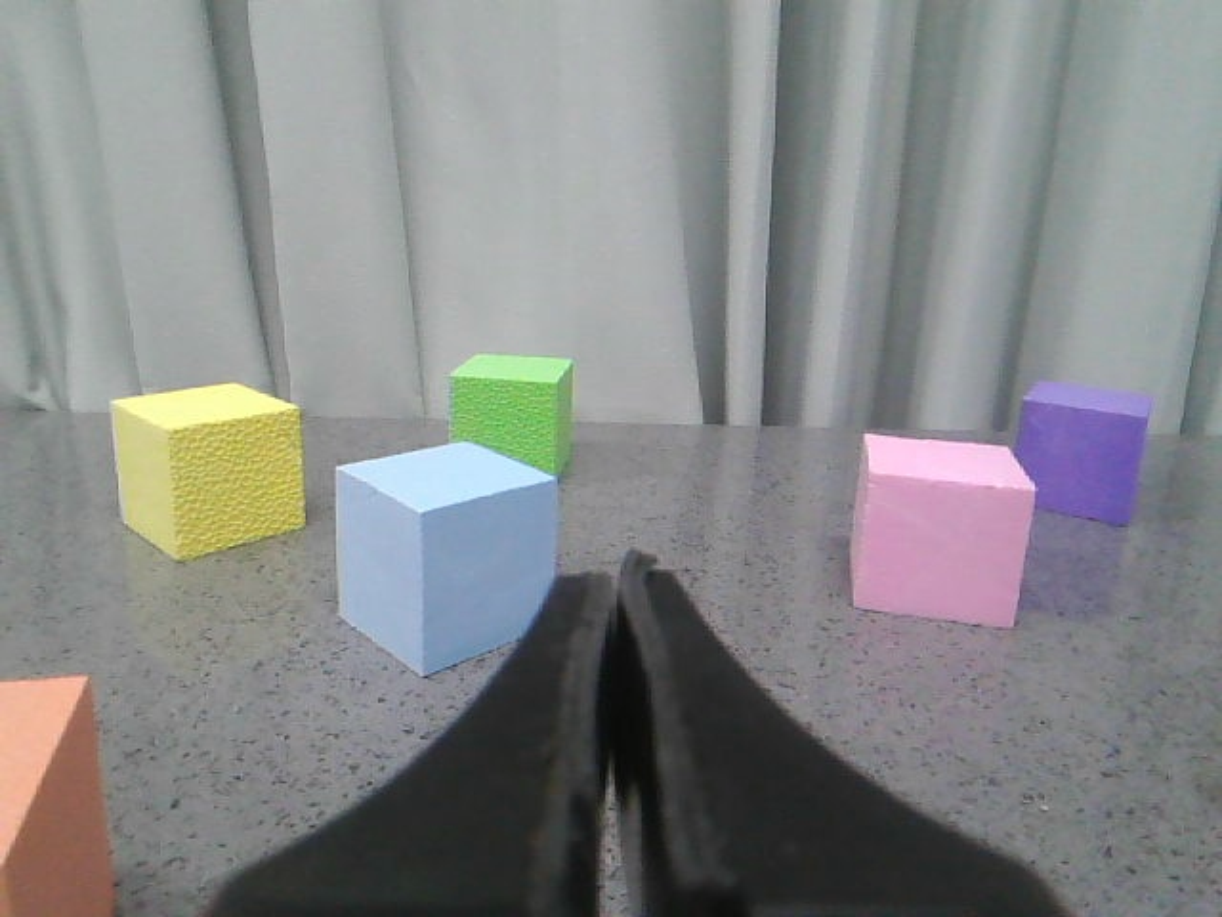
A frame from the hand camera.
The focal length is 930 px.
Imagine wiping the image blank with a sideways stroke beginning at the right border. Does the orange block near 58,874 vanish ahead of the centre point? no
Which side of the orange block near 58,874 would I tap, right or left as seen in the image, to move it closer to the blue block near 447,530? left
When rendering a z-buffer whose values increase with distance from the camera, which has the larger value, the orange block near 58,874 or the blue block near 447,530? the blue block
